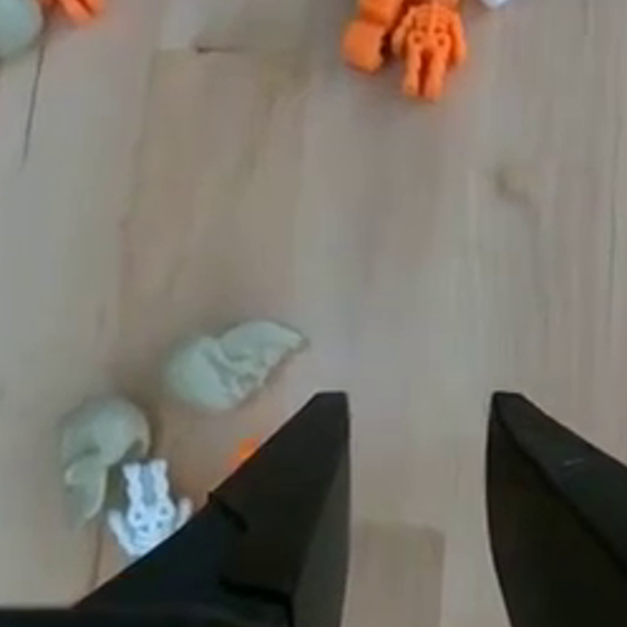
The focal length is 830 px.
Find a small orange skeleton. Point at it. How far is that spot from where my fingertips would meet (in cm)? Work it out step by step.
Where the fingertips would meet: at (434, 441), depth ≈ 10.9 cm
Small orange skeleton: at (429, 33), depth ≈ 21.0 cm
Ahead = object depth − fingertip depth = 21.0 − 10.9 = 10.1 cm
Right of the fingertips ≈ 0.8 cm
Down from the fingertips ≈ -8.7 cm
Distance = √(ahead² + right² + down²) = √(10.1² + 0.8² + (-8.7)²) = 13.4 cm
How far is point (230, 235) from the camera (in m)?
0.22
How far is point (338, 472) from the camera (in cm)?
8.5
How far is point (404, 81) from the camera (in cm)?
21.9
